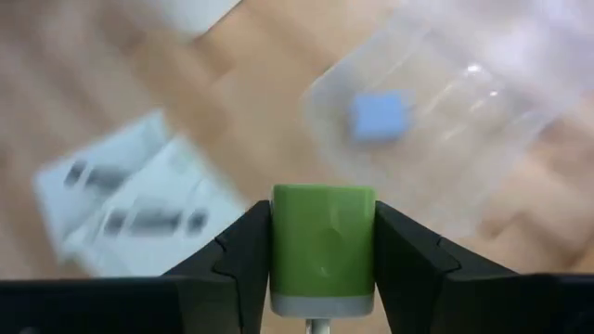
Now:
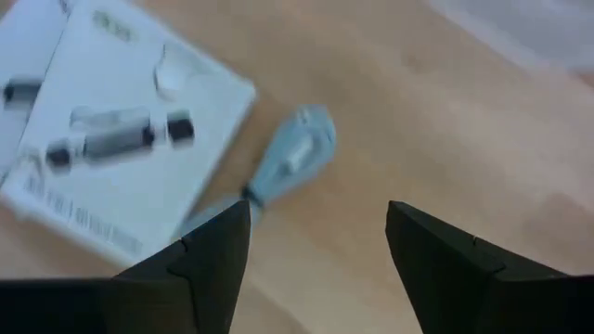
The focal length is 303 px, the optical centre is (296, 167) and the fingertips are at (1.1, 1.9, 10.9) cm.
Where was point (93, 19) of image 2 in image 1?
[168, 160]
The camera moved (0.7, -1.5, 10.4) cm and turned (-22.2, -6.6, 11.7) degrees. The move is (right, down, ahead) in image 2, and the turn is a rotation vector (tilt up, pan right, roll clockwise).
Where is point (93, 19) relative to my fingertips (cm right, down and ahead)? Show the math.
Match in image 1: (168, 160)
Lens distortion: small
With the camera's turn undone = (168, 160) rotated by (22.2, 6.6, -11.7) degrees = (189, 64)
Shift in x = 189 - 93 = 96 px
Pixels from centre = 189 - 296 = -107 px
Depth = (focal length * move right - pixels from centre * move ahead) / shift = (303 * 0.7 - (-107) * 10.4) / 96 = (212.1 - (-1112.8)) / 96 = 1324.9 / 96 = 13.8 cm
Right of the camera ≈ -9.4 cm
Down from the camera ≈ -6.8 cm
Offset = (right, down, depth) - fingertips = (-9.4, -6.8, 13.8) - (1.1, 1.9, 10.9) = (-10.5, -8.7, 2.9) cm
Between the fingers? no
